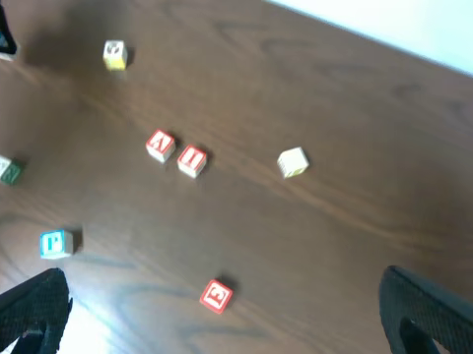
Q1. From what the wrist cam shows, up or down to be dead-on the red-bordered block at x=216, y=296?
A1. down

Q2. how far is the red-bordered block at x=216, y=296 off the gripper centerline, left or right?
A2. 0.5 centimeters to the left

